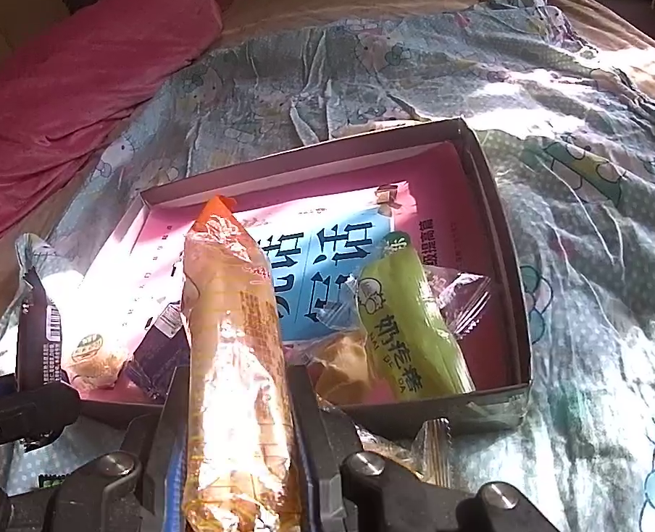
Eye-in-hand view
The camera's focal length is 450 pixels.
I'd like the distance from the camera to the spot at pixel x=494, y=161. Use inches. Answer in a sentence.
Seen from the camera, the spot at pixel x=494, y=161 lies at a depth of 12.7 inches.

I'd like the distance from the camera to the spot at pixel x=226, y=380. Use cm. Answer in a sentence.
The spot at pixel x=226, y=380 sits 9.1 centimeters from the camera.

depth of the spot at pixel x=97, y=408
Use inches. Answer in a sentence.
The spot at pixel x=97, y=408 appears at a camera distance of 8.8 inches.

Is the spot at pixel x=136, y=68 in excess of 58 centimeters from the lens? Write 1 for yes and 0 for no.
1

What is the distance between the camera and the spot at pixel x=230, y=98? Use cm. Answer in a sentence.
The camera is separated from the spot at pixel x=230, y=98 by 58.4 centimeters.

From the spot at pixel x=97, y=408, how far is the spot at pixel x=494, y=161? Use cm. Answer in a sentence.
Going straight from the spot at pixel x=97, y=408 to the spot at pixel x=494, y=161 covers 32.5 centimeters.

